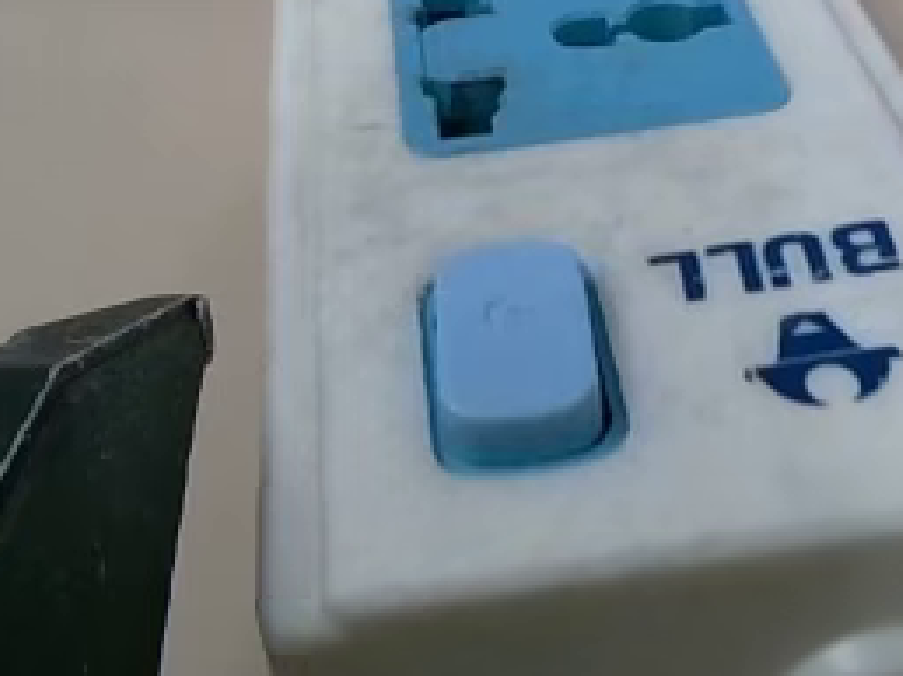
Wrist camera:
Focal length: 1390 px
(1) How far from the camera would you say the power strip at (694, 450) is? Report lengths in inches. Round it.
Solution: 3
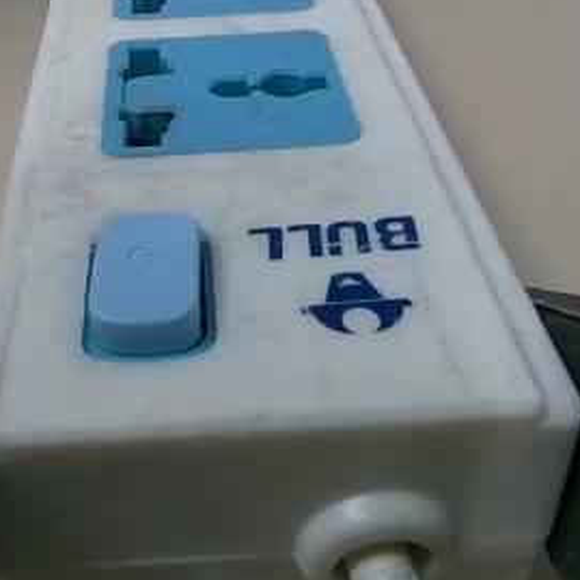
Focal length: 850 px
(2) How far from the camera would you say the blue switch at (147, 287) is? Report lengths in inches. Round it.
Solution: 3
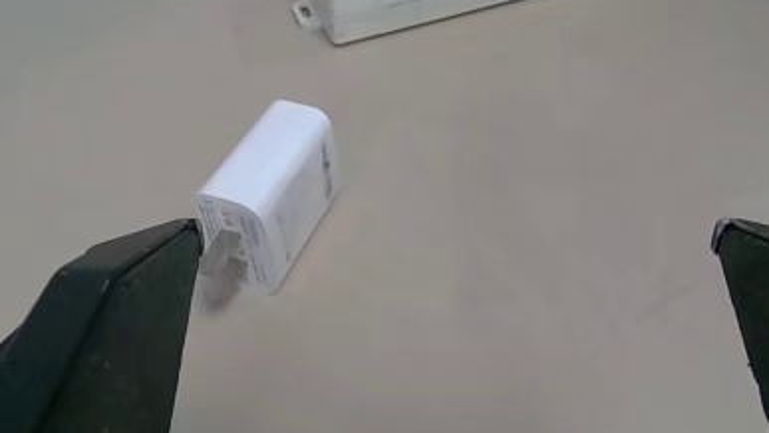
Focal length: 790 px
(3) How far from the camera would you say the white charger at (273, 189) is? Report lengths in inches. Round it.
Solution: 9
